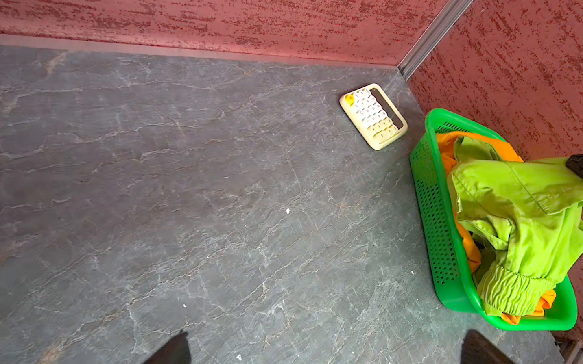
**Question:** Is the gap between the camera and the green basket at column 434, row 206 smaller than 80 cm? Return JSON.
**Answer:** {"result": true}

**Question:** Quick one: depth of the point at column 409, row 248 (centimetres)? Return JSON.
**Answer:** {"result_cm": 45.5}

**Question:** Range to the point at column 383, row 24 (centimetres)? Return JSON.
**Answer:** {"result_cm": 60.4}

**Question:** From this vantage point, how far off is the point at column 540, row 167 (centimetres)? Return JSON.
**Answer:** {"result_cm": 32.8}

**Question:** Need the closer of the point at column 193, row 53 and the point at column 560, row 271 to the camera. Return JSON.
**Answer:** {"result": "point at column 560, row 271"}

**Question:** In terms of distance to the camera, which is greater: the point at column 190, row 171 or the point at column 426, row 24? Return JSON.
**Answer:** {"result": "point at column 426, row 24"}

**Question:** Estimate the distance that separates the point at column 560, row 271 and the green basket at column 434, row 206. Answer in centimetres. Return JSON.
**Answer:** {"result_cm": 18.4}

